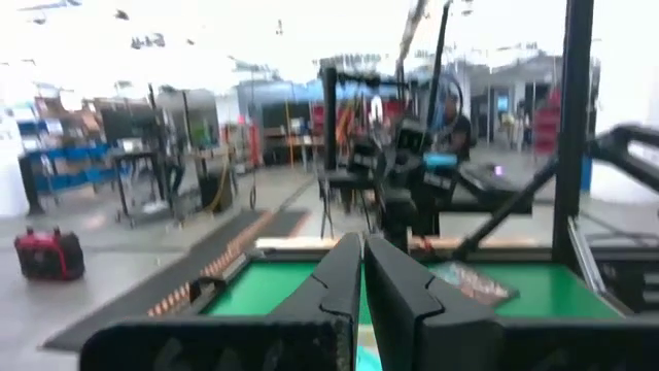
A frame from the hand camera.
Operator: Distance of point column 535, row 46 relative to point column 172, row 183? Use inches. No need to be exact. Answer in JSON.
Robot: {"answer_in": 194}
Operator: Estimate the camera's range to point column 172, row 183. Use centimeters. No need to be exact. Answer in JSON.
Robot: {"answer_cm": 441}
